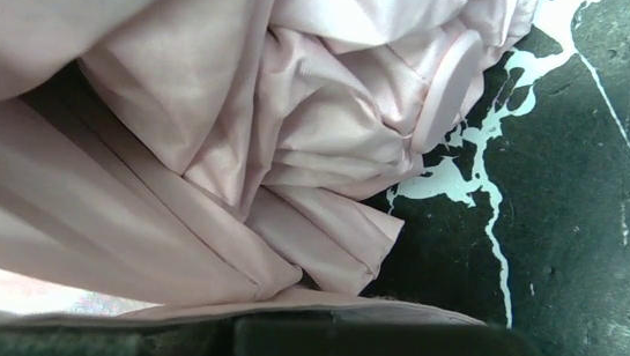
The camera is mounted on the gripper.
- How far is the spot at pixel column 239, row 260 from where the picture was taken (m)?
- Estimated at 0.098 m.
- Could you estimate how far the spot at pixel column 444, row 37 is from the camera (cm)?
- About 9.7 cm.
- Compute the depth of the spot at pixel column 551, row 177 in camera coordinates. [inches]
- I'd say 4.6 in.
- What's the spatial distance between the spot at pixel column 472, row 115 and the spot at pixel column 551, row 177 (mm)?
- I'd say 22 mm.
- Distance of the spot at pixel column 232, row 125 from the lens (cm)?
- Roughly 8.6 cm from the viewpoint.
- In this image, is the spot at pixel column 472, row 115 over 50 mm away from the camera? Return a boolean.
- true
